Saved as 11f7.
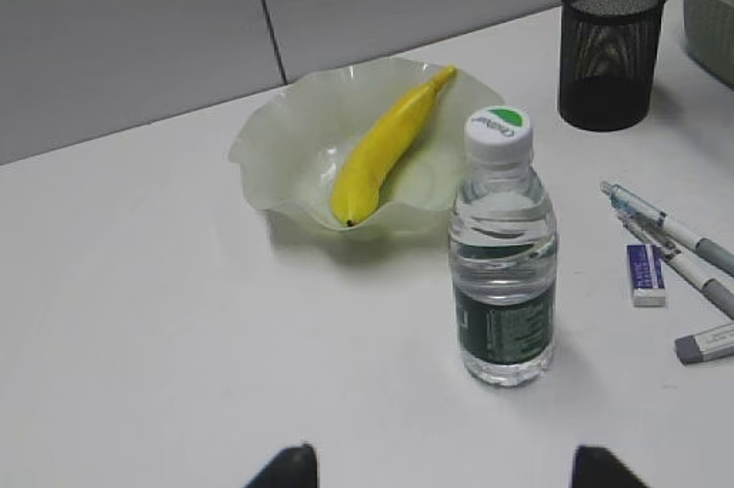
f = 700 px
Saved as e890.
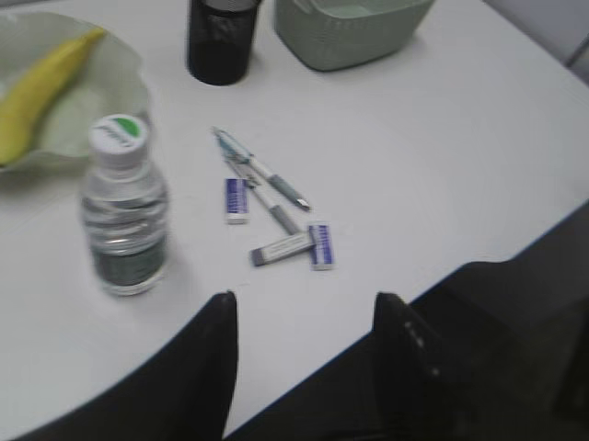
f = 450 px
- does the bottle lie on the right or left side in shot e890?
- Left.
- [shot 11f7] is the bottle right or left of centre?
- Right.
